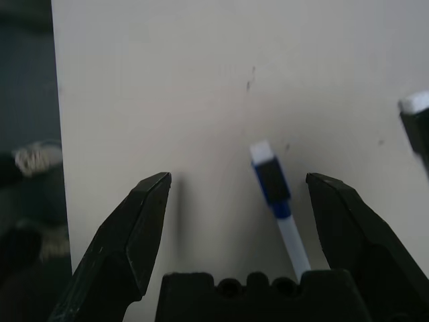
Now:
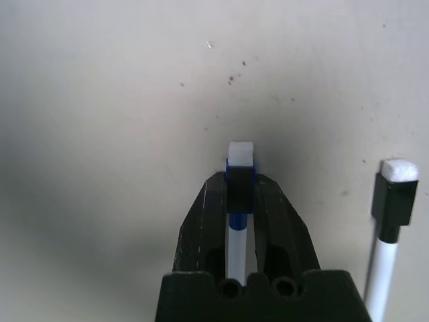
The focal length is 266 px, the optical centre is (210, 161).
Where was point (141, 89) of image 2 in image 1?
[169, 120]
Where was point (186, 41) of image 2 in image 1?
[191, 72]
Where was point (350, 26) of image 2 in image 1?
[308, 13]
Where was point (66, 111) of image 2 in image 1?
[117, 160]
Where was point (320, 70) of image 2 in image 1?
[300, 52]
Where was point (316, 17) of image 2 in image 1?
[280, 17]
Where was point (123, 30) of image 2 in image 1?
[142, 82]
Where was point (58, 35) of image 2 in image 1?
[97, 104]
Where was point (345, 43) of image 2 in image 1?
[310, 25]
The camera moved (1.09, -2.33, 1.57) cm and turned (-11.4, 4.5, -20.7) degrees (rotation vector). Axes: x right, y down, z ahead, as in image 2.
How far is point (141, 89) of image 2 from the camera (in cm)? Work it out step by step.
Same point in image 1: (169, 120)
Lens distortion: small
Corrected for the turn = (169, 120) rotated by (11.4, -4.5, 20.7) degrees = (173, 47)
Disparity in y = 47 - 89 = -42 px
Pixels from centre = 47 - 161 = -114 px
Depth = (focal length * move down - pixels from centre * move ahead) / disparity = (266 * (-2.33) - (-114) * 1.57) / (-42) = (-619.78 - (-178.98)) / (-42) = -440.8 / (-42) = 10.5 cm
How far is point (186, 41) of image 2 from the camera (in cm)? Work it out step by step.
Same point in image 1: (191, 72)
Lens distortion: small
Corrected for the turn = (191, 72) rotated by (11.4, -4.5, 20.7) degrees = (214, 4)
Disparity in y = 4 - 41 = -37 px
Pixels from centre = 4 - 161 = -157 px
Depth = (focal length * move down - pixels from centre * move ahead) / disparity = (266 * (-2.33) - (-157) * 1.57) / (-37) = (-619.78 - (-246.49)) / (-37) = -373.29 / (-37) = 10.1 cm
